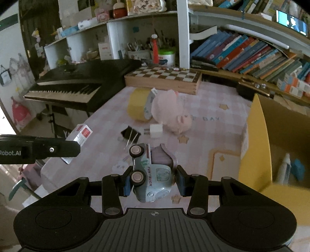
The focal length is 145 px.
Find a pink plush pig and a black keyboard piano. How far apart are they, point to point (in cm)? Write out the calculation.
Pink plush pig: at (170, 113), depth ≈ 31.7 cm
Black keyboard piano: at (77, 85), depth ≈ 60.6 cm
Gap across the image ≈ 45.7 cm
Depth gap = 60.6 - 31.7 = 28.9 cm
Total distance = sqrt(gap across the image^2 + depth gap^2) = sqrt(45.7^2 + 28.9^2) = 54.1 cm
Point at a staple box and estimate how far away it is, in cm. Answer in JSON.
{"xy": [81, 135], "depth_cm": 16.3}
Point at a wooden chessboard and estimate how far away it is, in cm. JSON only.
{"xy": [164, 77], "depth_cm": 48.8}
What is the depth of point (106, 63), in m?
0.69
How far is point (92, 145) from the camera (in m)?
0.33
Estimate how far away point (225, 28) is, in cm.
44.6
